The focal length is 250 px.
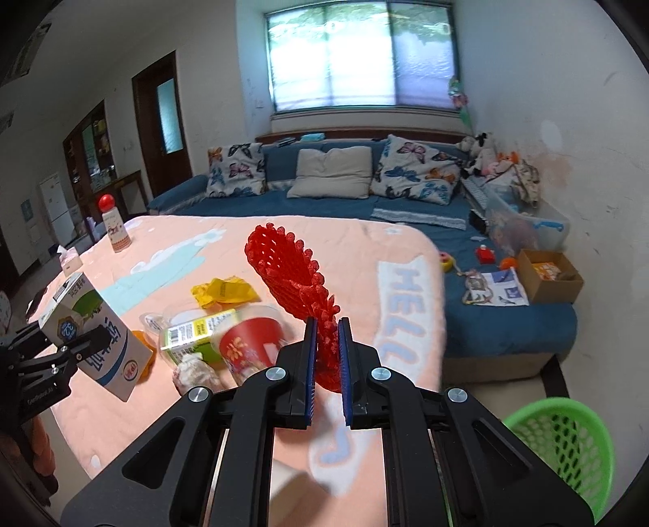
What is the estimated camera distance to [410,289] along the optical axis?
38.4 centimetres

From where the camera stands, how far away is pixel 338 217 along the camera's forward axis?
4.740ft

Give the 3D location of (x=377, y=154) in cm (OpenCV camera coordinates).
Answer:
(37.8, -80.4, 172.9)

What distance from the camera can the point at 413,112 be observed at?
204.2 centimetres

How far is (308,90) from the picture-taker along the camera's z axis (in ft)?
7.413

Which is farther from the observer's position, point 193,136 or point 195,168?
point 195,168

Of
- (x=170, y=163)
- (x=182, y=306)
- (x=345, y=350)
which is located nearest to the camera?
(x=345, y=350)

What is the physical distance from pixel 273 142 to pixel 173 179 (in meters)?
1.552

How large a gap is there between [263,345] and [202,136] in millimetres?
2597

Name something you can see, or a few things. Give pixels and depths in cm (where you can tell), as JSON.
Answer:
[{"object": "red paper cup", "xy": [251, 339], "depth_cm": 22.7}, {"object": "yellow wrapper", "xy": [224, 292], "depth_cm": 34.4}, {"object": "red foam net", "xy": [292, 275]}, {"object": "labelled bottle", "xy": [194, 328], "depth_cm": 26.5}, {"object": "crumpled tissue", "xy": [192, 371], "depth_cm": 22.2}, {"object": "green basket", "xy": [568, 441]}]

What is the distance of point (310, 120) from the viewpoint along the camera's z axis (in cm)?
235.1

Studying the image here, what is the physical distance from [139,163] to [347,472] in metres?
3.627

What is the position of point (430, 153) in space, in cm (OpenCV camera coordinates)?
(73.9, -77.8, 156.6)

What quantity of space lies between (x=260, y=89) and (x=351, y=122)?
102.6 centimetres

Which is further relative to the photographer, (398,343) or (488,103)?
(488,103)

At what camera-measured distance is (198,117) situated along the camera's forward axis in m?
1.979

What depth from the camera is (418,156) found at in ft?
5.180

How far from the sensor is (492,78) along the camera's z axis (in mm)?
1142
